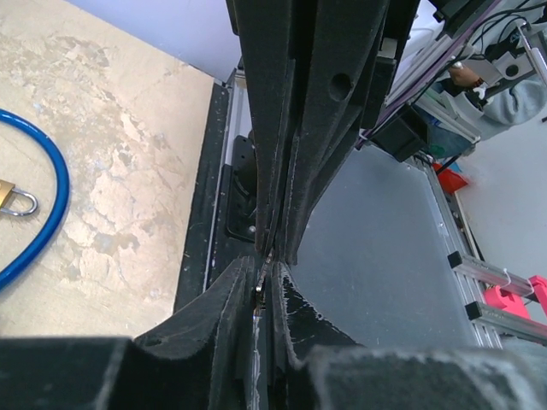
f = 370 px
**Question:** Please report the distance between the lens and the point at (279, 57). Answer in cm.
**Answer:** About 12.3cm.

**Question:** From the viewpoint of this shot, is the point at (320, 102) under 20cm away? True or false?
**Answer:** True.

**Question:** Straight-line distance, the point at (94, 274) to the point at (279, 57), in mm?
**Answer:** About 329mm.

